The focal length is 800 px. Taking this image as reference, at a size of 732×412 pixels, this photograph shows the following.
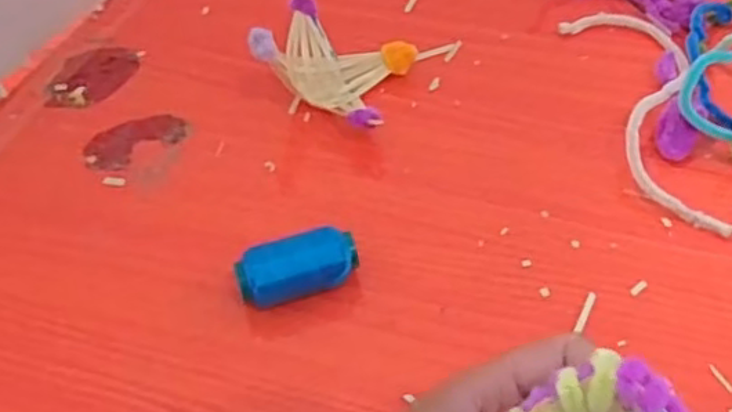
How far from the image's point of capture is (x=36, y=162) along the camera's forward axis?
45.1 centimetres

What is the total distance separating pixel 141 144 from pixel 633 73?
0.295 m

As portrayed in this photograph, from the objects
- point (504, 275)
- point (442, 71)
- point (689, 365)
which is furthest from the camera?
point (442, 71)

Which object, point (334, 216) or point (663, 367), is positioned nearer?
point (663, 367)

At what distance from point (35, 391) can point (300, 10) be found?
0.250 meters

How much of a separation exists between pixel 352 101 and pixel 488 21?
12.0 cm

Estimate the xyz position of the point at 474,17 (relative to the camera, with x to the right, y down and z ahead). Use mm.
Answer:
(72, -126, 526)

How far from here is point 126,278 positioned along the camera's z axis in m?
0.396

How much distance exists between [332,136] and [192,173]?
7.8cm

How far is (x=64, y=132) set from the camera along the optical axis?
1.532ft

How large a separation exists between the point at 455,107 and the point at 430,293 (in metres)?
0.133

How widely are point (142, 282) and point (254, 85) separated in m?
0.147

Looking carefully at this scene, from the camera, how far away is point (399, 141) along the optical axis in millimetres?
449

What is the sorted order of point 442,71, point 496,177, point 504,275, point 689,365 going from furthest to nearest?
point 442,71
point 496,177
point 504,275
point 689,365

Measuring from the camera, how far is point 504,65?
1.611 feet

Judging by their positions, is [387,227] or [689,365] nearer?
[689,365]

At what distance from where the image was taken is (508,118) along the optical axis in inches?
18.13

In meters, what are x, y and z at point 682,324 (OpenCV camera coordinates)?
(0.146, 0.055, 0.358)

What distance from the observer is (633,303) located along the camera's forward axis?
1.205 ft

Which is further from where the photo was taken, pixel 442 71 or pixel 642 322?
pixel 442 71

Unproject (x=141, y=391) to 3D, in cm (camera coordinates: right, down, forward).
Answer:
(-9.4, 7.8, 35.6)

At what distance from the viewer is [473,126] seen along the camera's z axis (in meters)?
0.456

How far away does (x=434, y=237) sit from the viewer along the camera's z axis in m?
0.403
